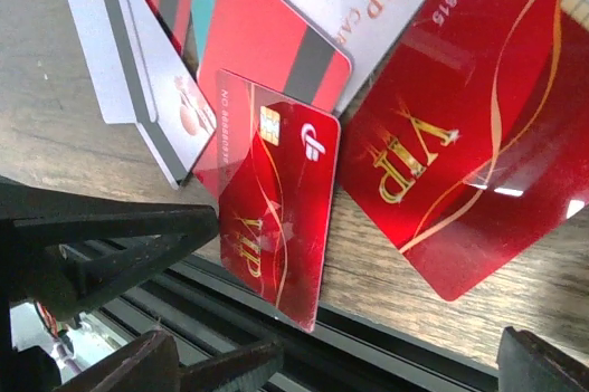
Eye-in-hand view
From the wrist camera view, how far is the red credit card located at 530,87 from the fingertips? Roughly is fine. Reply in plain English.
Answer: Straight-line range from the fingertips to the red credit card located at 530,87: 7 cm.
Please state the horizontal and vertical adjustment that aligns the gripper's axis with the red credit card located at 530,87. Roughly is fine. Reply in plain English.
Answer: To center the red credit card located at 530,87 on the tool axis, the gripper moves 4 cm to the right and 5 cm up.
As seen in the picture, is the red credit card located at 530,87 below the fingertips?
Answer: No.
